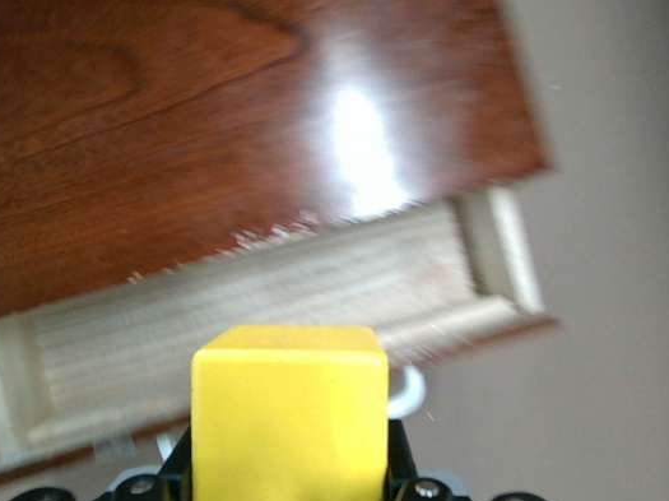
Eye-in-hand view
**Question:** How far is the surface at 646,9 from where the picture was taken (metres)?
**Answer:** Around 0.515 metres

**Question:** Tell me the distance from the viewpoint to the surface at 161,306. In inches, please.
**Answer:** Around 13.1 inches

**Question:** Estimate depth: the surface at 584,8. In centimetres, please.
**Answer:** Around 50.7 centimetres

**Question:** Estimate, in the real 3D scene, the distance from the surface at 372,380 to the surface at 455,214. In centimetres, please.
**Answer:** Around 24.9 centimetres

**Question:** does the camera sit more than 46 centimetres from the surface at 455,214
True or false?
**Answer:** False

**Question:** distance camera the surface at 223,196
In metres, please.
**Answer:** Around 0.254 metres

